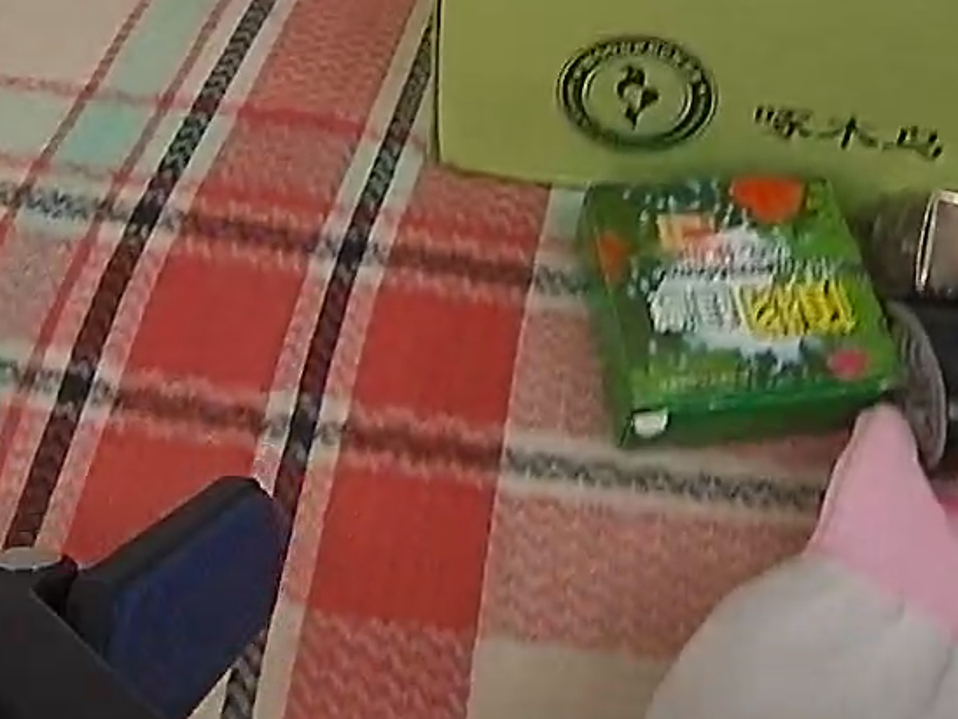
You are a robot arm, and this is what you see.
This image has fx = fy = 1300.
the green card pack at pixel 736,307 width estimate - 62mm.
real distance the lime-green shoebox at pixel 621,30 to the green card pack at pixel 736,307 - 65mm.
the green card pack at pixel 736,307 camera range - 275mm.
